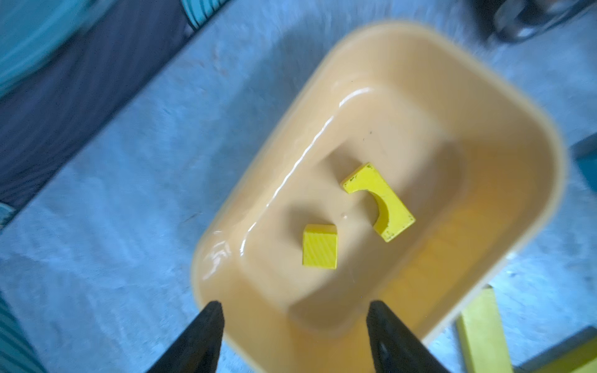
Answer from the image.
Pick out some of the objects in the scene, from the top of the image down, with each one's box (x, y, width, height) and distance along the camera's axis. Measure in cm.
1. beige plastic bin: [192, 23, 373, 350], 21.4 cm
2. yellow arch block: [342, 163, 73, 79], 16.9 cm
3. yellow rectangular block: [303, 224, 34, 45], 17.7 cm
4. yellow rectangular block: [457, 287, 56, 86], 17.9 cm

